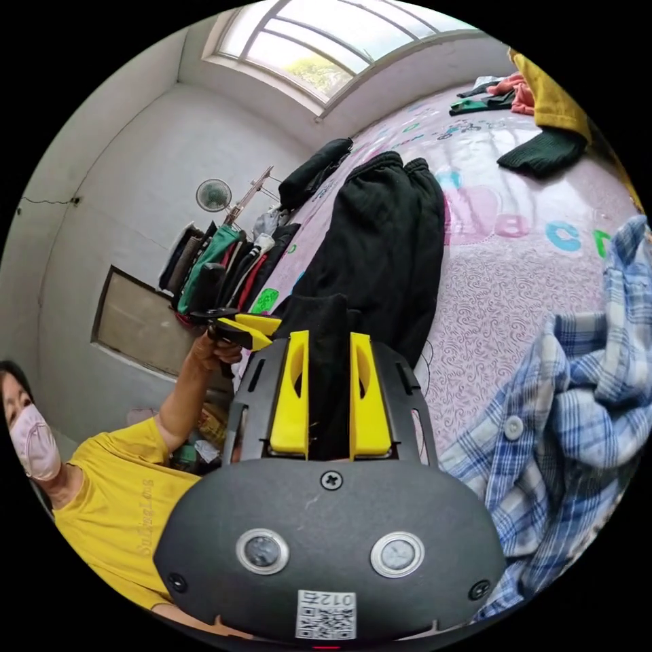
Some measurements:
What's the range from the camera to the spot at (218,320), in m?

0.25

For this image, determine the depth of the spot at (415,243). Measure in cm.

24

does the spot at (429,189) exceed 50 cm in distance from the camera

Nope.

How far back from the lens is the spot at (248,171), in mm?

1874

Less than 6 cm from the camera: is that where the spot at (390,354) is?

Nope.

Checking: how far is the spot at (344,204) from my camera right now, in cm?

40

